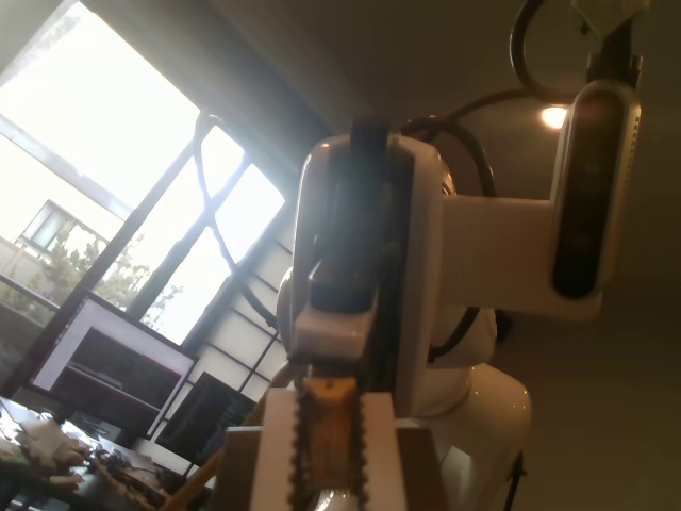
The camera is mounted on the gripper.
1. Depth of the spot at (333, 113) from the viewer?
Estimated at 2869 mm.
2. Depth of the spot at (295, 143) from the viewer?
Estimated at 3108 mm.
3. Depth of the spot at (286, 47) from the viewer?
Estimated at 2602 mm.
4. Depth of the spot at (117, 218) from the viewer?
Estimated at 2951 mm.
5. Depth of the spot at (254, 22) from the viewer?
Estimated at 2542 mm.
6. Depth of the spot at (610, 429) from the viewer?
Estimated at 2977 mm.
